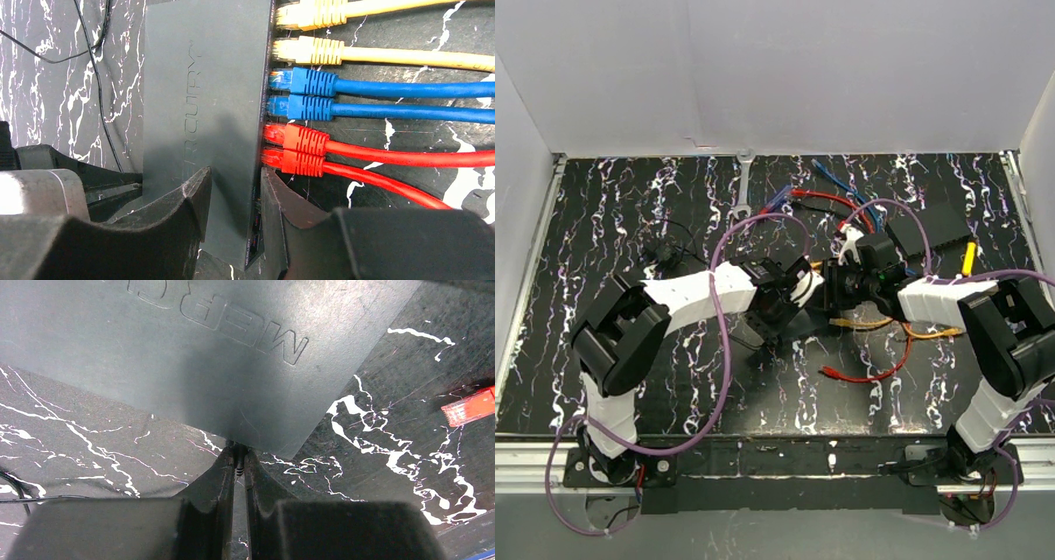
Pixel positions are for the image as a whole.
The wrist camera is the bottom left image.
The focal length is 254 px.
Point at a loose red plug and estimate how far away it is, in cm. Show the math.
Pixel: (467, 407)
Opposite edges: (467, 396), (476, 420)
Size in the image = √((476 − 467)² + (420 − 396)²) = 26 px
Real size ≈ 1.3 cm
Depth = focal length × real size / size in the image = 254 × 1.3 / 26 = 12.7 cm
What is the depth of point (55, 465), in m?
0.16
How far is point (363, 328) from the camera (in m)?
0.09
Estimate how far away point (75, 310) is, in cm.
8.5
